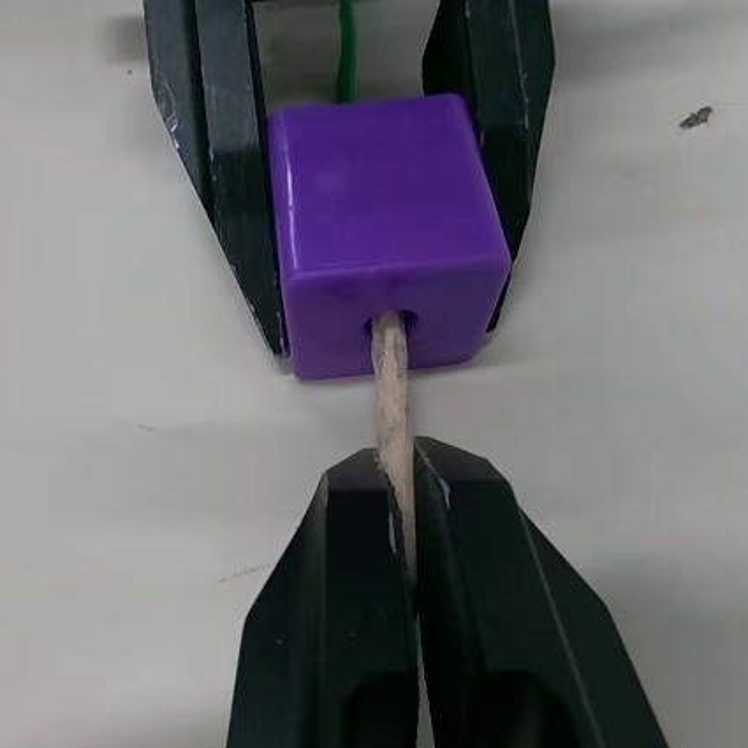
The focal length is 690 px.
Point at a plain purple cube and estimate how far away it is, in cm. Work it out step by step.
Position in the image: (388, 220)
Opposite edges: (278, 246), (499, 222)
Size in the image = √((499 − 278)² + (246 − 222)²) = 222 px
Physical size ≈ 3.0 cm
Distance from the camera = focal length × physical size ÷ size in the image = 690 × 3.0 ÷ 222 = 9.3 cm
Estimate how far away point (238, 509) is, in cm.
9.9
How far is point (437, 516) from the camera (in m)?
0.08
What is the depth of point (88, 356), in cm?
11.0
